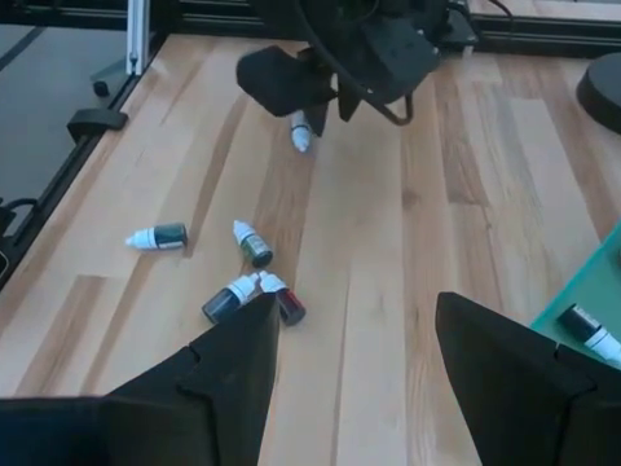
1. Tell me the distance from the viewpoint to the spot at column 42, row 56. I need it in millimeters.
It's 2215 millimeters away.
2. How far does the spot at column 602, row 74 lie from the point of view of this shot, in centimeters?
Looks like 48.5 centimeters.
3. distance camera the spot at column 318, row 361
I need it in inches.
11.8 inches from the camera.
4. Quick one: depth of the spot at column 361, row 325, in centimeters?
31.6 centimeters, roughly.
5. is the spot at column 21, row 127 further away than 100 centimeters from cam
Yes.
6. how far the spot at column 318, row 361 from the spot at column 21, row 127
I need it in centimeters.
Just about 207.2 centimeters.
